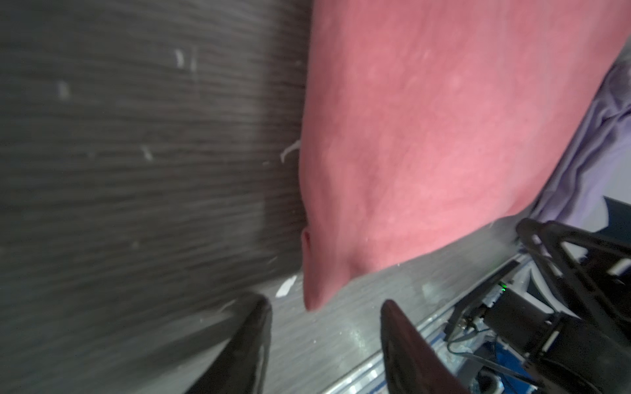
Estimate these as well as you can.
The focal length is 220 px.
Checking the spot at pixel (290, 235) against the spot at pixel (205, 191), the one with less depth is the spot at pixel (205, 191).
By my estimate, the spot at pixel (193, 327) is 8.0 cm from the camera.
Between the spot at pixel (296, 213) and the spot at pixel (139, 272), the one lying at greater depth is the spot at pixel (296, 213).
In camera coordinates, the spot at pixel (476, 331) has a depth of 32.7 cm.
The 3D distance between the spot at pixel (139, 272) and the spot at pixel (205, 191) comes to 2.9 cm.
The estimated depth of the spot at pixel (537, 253) from the camera is 23.0 cm.
Going straight from the spot at pixel (290, 235) to the spot at pixel (537, 253) covers 28.0 cm.
